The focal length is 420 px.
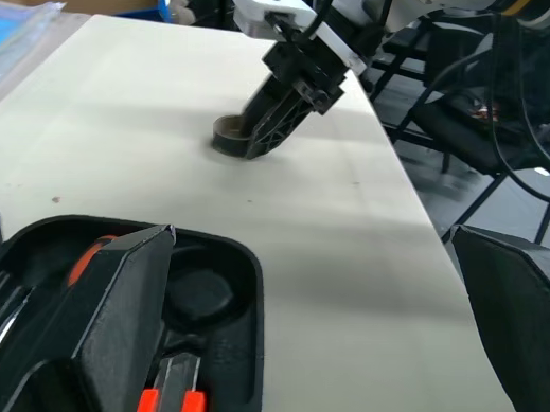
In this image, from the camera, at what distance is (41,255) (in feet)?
0.76

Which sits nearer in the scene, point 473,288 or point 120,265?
point 120,265

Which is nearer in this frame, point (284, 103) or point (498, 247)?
point (498, 247)

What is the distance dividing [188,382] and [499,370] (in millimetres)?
140

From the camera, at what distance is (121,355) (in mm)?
69

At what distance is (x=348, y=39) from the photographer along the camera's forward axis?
12.54 inches

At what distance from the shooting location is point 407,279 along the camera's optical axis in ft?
0.90

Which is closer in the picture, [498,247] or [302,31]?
[498,247]

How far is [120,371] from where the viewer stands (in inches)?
2.69

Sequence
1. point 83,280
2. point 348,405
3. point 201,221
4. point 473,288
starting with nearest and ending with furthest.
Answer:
point 83,280
point 473,288
point 348,405
point 201,221

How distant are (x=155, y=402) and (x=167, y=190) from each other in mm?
176

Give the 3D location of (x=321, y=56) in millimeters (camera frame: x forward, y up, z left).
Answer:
(317, 113, -35)

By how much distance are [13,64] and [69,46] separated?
0.271 ft

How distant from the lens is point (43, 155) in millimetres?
333

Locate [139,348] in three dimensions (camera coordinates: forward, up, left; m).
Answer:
(0.078, -0.027, 0.026)

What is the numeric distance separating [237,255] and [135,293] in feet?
0.53

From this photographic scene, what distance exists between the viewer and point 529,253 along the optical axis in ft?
0.25

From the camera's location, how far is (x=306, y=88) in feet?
1.07

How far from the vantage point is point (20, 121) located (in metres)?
0.37

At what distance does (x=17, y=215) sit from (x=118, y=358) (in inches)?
10.01

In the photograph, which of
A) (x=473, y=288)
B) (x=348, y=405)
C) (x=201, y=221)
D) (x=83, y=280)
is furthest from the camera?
(x=201, y=221)

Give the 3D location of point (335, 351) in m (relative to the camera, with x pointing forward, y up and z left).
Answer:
(0.224, -0.079, -0.033)

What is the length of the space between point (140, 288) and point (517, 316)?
0.232ft
